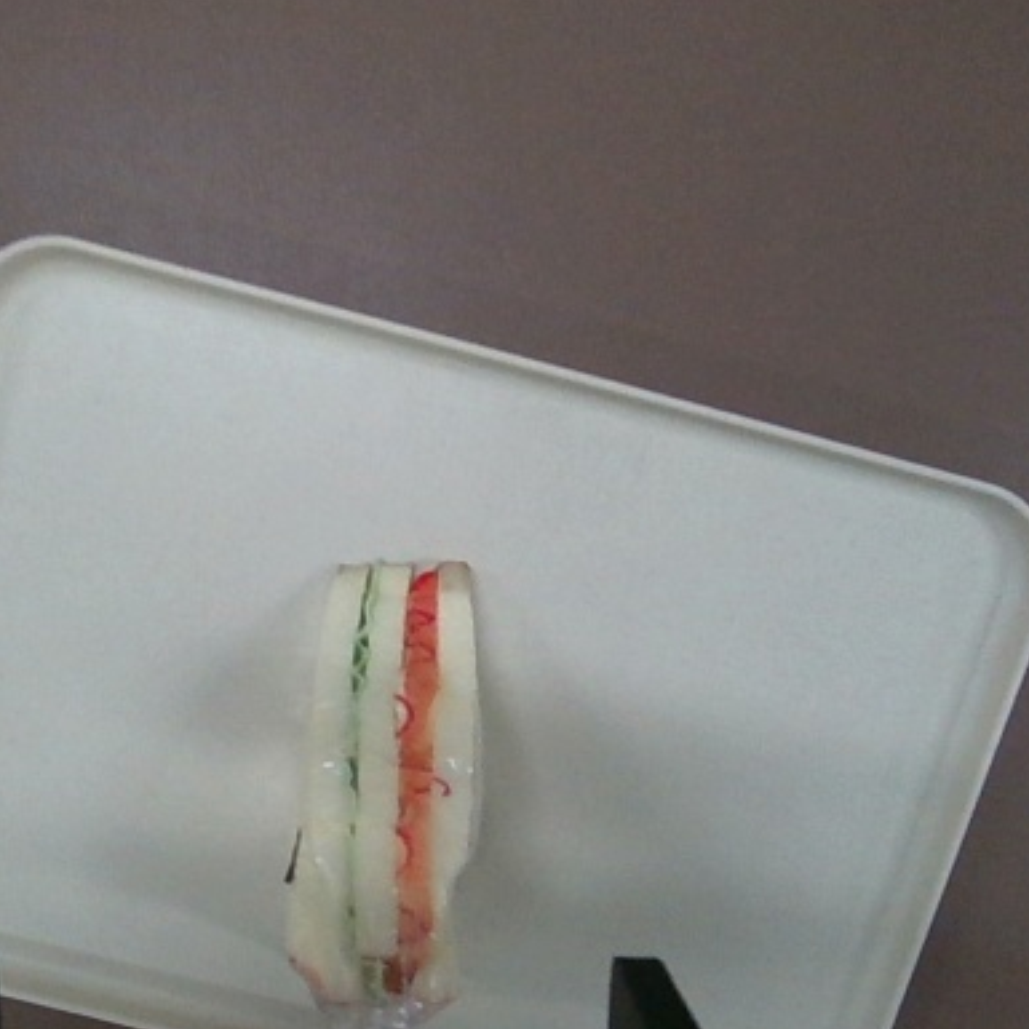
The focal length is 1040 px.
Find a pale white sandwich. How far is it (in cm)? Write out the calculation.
Pixel: (388, 787)
Endpoints: (303, 784), (478, 807)
Span in pixels = sqrt((478 - 303)^2 + (807 - 784)^2) = 177 px
True span: about 5.4 cm
Distance = focal length * true span / span in pixels = 1040 * 5.4 / 177 = 31.7 cm
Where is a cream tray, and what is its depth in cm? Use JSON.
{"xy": [730, 680], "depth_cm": 36.3}
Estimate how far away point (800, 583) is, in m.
0.357
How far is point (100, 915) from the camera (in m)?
0.382
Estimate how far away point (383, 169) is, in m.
0.338
